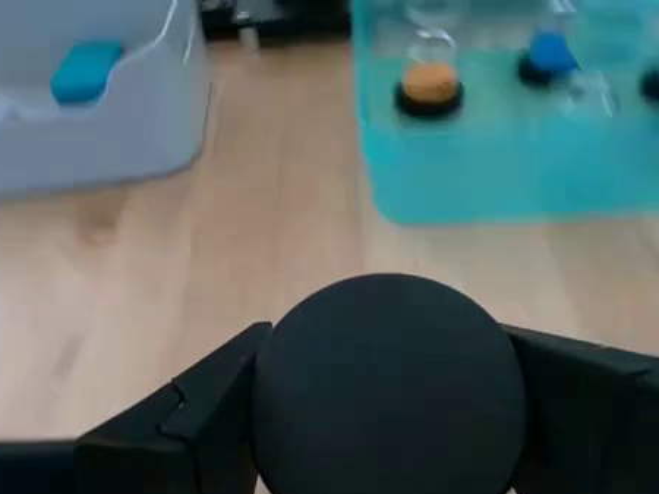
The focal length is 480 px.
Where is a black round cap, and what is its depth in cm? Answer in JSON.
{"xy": [387, 425], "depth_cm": 7.3}
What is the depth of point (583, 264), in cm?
23.2
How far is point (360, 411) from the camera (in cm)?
7.5
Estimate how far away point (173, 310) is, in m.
0.240
